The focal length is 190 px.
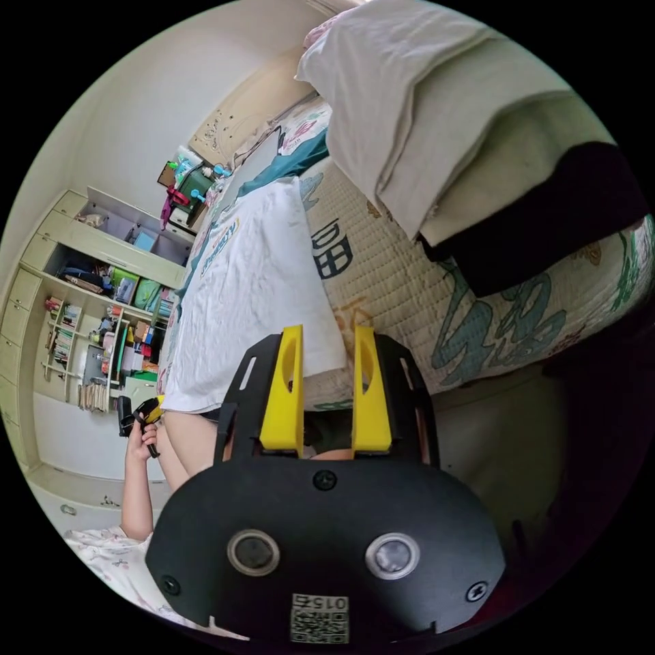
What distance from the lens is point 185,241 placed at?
2533mm

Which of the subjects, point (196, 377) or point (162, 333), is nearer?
point (196, 377)

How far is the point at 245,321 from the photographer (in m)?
0.329

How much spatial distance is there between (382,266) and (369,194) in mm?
107

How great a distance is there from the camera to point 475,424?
0.562 meters

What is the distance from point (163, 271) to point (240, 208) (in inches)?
133.56

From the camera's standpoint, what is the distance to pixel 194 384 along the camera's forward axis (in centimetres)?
41.9

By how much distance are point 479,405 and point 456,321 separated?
65.6 centimetres

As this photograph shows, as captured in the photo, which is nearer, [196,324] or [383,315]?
[383,315]

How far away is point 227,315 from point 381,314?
321 millimetres

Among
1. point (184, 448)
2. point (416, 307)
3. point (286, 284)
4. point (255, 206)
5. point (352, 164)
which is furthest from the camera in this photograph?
point (255, 206)

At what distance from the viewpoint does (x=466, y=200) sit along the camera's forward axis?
79 millimetres

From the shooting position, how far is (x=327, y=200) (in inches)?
12.69

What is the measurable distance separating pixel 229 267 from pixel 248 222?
155 mm

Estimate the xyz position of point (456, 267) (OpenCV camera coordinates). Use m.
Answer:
(0.143, -0.073, 0.178)

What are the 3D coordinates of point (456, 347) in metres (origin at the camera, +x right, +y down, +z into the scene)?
(0.151, 0.017, 0.197)

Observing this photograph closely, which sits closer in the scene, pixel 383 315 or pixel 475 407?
pixel 383 315

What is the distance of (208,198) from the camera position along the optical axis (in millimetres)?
1755

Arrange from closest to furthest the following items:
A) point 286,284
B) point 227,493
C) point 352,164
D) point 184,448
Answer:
point 227,493 → point 352,164 → point 286,284 → point 184,448

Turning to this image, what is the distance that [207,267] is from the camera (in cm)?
61.0

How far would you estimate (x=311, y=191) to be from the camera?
0.368 meters

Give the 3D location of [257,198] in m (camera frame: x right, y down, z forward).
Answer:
(-0.223, -0.422, 0.498)

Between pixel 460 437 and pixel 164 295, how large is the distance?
13.714ft
